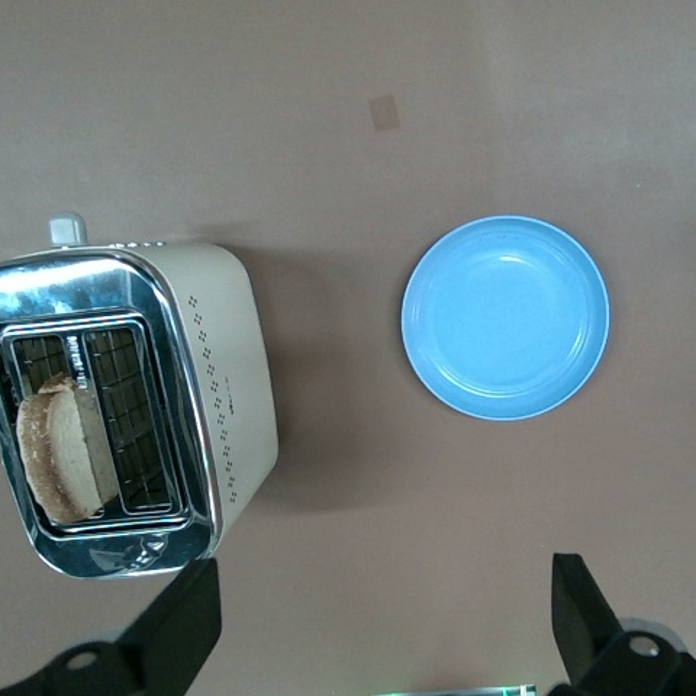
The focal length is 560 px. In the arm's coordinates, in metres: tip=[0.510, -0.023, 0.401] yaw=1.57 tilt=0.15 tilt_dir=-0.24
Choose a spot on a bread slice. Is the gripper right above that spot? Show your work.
Bread slice: pixel (67, 460)
Spot straight below the gripper: (428, 324)
Error right in the image ≈ -0.239 m
Error up in the image ≈ -0.053 m
Image right, in the arm's axes = (cos(yaw), sin(yaw)) = (cos(1.57), sin(1.57)) = (0.001, 1.000)
Image up, in the arm's axes = (-sin(yaw), cos(yaw)) = (-1.000, 0.001)
Move = error right × image right + error up × image up = -0.239 × (0.001, 1.000) + (-0.053) × (-1.000, 0.001) = (0.053, -0.239) m
New position = tip + move = (0.510, -0.023) + (0.053, -0.239) = (0.563, -0.262) m
Length of the move = √(0.053² + (-0.239)²) = 0.245 m
Lined up (within 0.02 m)? 0.245 ≥ 0.02, so no
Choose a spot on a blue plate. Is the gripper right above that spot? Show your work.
Blue plate: pixel (505, 312)
Spot straight below the gripper: (428, 324)
Error right in the image ≈ 0.075 m
Error up in the image ≈ 0.010 m
Image right, in the arm's axes = (cos(yaw), sin(yaw)) = (cos(1.57), sin(1.57)) = (0.001, 1.000)
Image up, in the arm's axes = (-sin(yaw), cos(yaw)) = (-1.000, 0.001)
Move = error right × image right + error up × image up = 0.075 × (0.001, 1.000) + 0.010 × (-1.000, 0.001) = (-0.010, 0.075) m
New position = tip + move = (0.510, -0.023) + (-0.010, 0.075) = (0.500, 0.052) m
Length of the move = √((-0.010)² + 0.075²) = 0.076 m
Lined up (within 0.02 m)? 0.076 ≥ 0.02, so no
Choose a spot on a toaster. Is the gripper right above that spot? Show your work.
Toaster: pixel (151, 322)
Spot straight below the gripper: (428, 324)
Error right in the image ≈ -0.185 m
Error up in the image ≈ 0.035 m
Image right, in the arm's axes = (cos(yaw), sin(yaw)) = (cos(1.57), sin(1.57)) = (0.001, 1.000)
Image up, in the arm's axes = (-sin(yaw), cos(yaw)) = (-1.000, 0.001)
Move = error right × image right + error up × image up = -0.185 × (0.001, 1.000) + 0.035 × (-1.000, 0.001) = (-0.035, -0.185) m
New position = tip + move = (0.510, -0.023) + (-0.035, -0.185) = (0.475, -0.208) m
Length of the move = √((-0.035)² + (-0.185)²) = 0.188 m
Lined up (within 0.02 m)? 0.188 ≥ 0.02, so no
